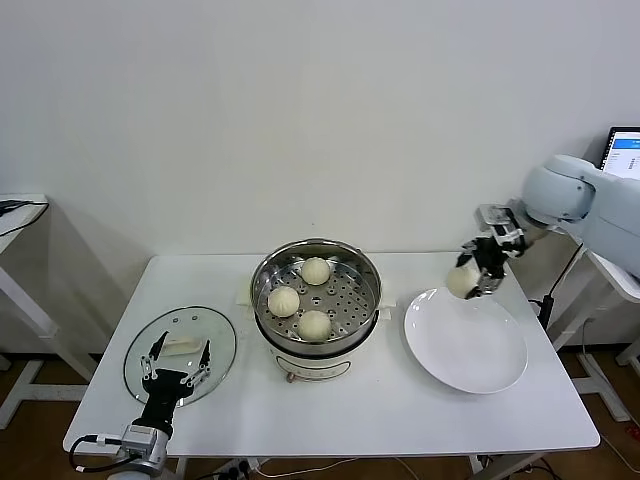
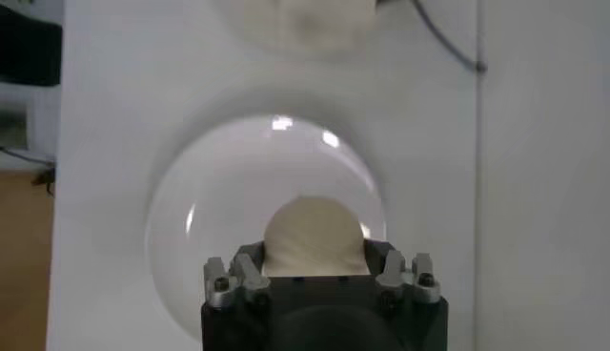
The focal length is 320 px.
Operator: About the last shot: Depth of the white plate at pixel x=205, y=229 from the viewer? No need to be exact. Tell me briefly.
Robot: It's roughly 16 in from the lens.
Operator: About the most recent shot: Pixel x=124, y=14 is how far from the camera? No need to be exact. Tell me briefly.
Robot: About 16 in from the camera.
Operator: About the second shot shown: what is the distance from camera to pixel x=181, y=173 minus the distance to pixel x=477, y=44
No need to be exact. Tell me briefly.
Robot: Looks like -5 in.
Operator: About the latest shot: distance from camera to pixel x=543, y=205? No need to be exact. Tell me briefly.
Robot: Around 21 in.
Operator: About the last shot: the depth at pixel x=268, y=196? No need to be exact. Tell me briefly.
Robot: 17 in or so.
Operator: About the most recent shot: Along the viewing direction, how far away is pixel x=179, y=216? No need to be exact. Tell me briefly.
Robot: The camera is 16 in from pixel x=179, y=216.
